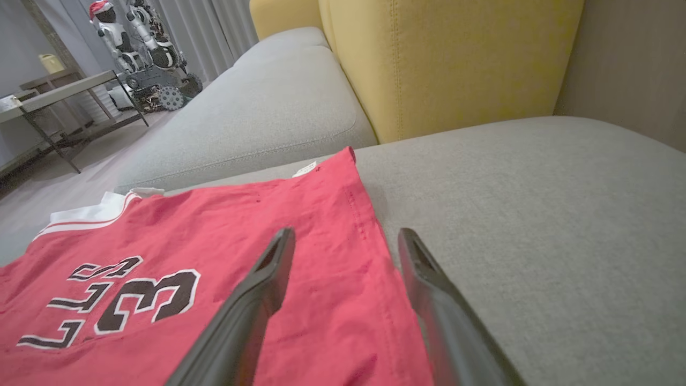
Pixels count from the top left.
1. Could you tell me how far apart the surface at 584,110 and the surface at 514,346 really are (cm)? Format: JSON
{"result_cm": 47.3}
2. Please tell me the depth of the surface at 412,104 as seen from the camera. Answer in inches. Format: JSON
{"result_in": 16.9}
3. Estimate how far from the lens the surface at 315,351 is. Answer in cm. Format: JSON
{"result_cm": 14.3}
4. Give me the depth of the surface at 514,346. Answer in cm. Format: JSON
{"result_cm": 13.4}
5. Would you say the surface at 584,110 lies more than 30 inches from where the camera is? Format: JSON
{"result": false}
